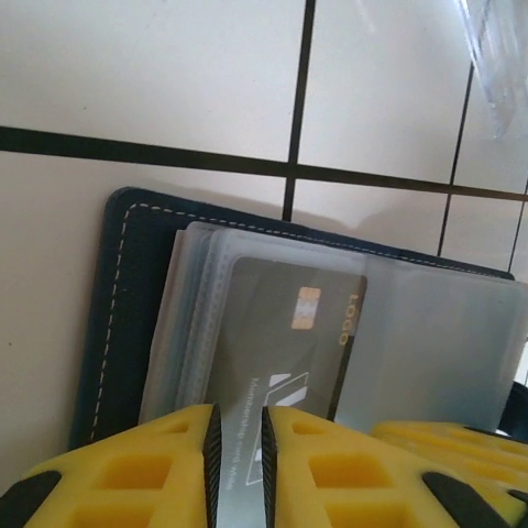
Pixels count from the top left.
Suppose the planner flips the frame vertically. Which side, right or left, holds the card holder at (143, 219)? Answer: left
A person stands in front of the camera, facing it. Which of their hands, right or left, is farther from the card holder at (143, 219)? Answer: left
